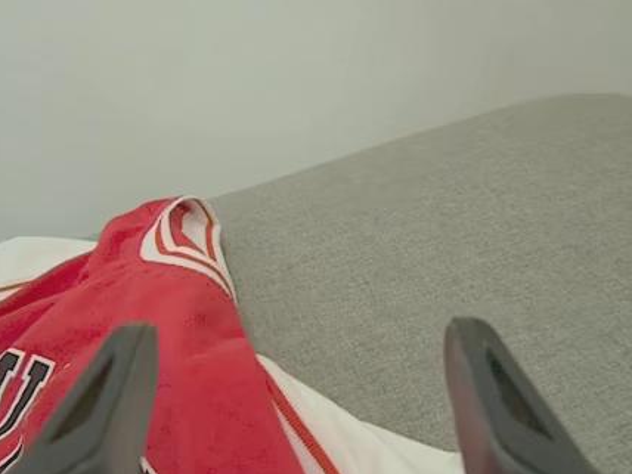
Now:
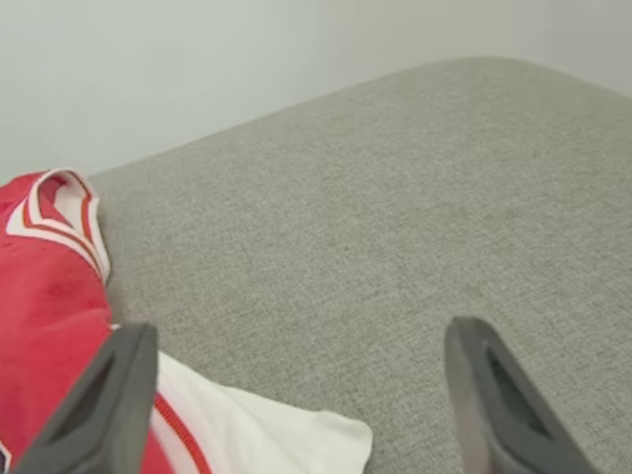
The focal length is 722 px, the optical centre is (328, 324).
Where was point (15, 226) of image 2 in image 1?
[150, 252]
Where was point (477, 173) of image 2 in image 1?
[603, 215]
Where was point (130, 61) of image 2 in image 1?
[242, 91]
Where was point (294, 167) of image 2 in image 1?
[412, 202]
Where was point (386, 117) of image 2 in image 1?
[502, 154]
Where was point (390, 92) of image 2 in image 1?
[504, 128]
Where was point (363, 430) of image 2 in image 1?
out of view
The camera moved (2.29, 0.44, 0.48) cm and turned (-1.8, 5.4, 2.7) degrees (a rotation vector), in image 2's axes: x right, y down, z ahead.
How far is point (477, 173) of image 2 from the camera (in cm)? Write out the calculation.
In image 1: (603, 215)
Lens distortion: small
Corrected for the turn = (603, 215) rotated by (1.8, -5.4, -2.7) degrees = (523, 184)
Parallax in x = 523 - 477 = 46 px
Pixels from centre = 523 - 328 = 195 px
Depth = (focal length · move right - pixels from centre · move ahead) / parallax = (722 · 2.29 - 195 · 0.48) / 46 = (1653.38 - 93.6) / 46 = 1559.78 / 46 = 33.9 cm
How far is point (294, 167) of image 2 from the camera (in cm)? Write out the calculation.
In image 1: (412, 202)
Lens distortion: small
Corrected for the turn = (412, 202) rotated by (1.8, -5.4, -2.7) degrees = (338, 177)
Parallax in x = 338 - 294 = 44 px
Pixels from centre = 338 - 328 = 10 px
Depth = (focal length · move right - pixels from centre · move ahead) / parallax = (722 · 2.29 - 10 · 0.48) / 44 = (1653.38 - 4.8) / 44 = 1648.58 / 44 = 37.5 cm
